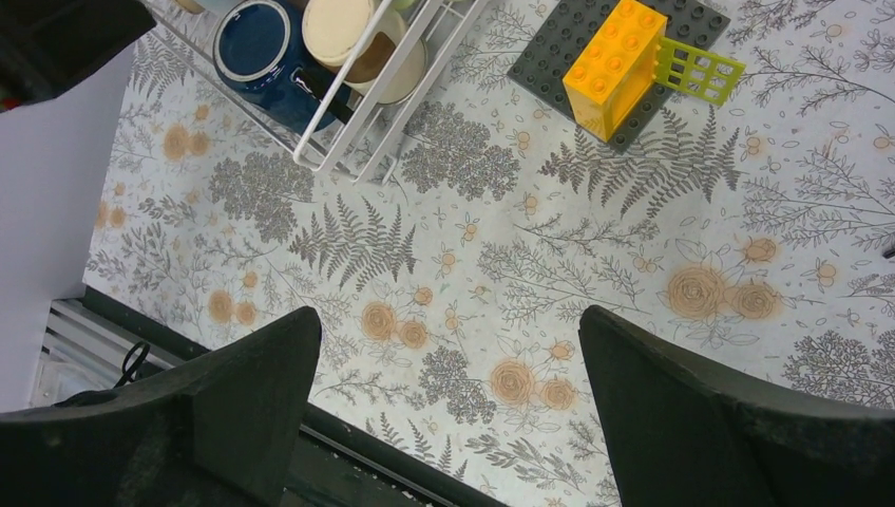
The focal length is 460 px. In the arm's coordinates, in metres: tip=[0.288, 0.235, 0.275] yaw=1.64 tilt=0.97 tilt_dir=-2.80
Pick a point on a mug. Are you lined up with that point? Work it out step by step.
Mug: pixel (268, 69)
Where the gripper would land if it went straight down: (565, 292)
Offset right in the picture ≈ -0.202 m
Offset up in the picture ≈ 0.173 m
Picture right, in the arm's axes = (cos(yaw), sin(yaw)) = (cos(1.64), sin(1.64)) = (-0.069, 0.998)
Picture up, in the arm's axes = (-sin(yaw), cos(yaw)) = (-0.998, -0.069)
Move = offset right × picture right + offset up × picture up = -0.202 × (-0.069, 0.998) + 0.173 × (-0.998, -0.069) = (-0.159, -0.214) m
Goal = tip + move = (0.288, 0.235) + (-0.159, -0.214) = (0.129, 0.021) m
Length of the move = √((-0.159)² + (-0.214)²) = 0.267 m
Lined up (within 0.02 m)? 0.267 ≥ 0.02, so no
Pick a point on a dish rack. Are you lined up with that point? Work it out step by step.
Dish rack: pixel (346, 143)
Where the gripper would land if it went straight down: (565, 292)
Offset right in the picture ≈ -0.155 m
Offset up in the picture ≈ 0.120 m
Picture right, in the arm's axes = (cos(yaw), sin(yaw)) = (cos(1.64), sin(1.64)) = (-0.069, 0.998)
Picture up, in the arm's axes = (-sin(yaw), cos(yaw)) = (-0.998, -0.069)
Move = offset right × picture right + offset up × picture up = -0.155 × (-0.069, 0.998) + 0.120 × (-0.998, -0.069) = (-0.109, -0.163) m
Goal = tip + move = (0.288, 0.235) + (-0.109, -0.163) = (0.179, 0.072) m
Length of the move = √((-0.109)² + (-0.163)²) = 0.196 m
Lined up (within 0.02 m)? 0.196 ≥ 0.02, so no
